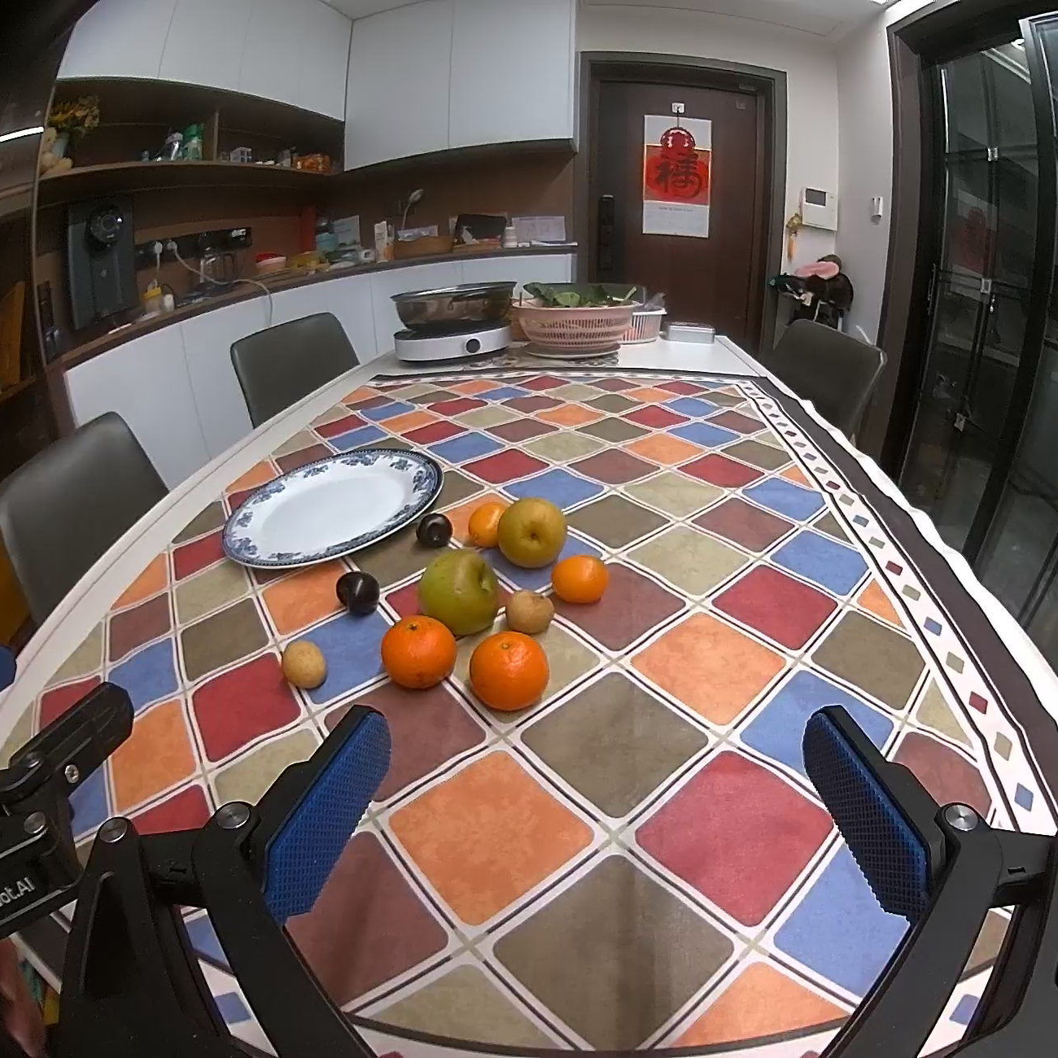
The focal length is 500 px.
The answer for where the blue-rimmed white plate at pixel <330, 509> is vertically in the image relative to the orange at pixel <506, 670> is up.
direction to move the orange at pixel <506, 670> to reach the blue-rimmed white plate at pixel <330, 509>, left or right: left
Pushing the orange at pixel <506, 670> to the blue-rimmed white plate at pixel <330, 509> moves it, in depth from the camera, farther
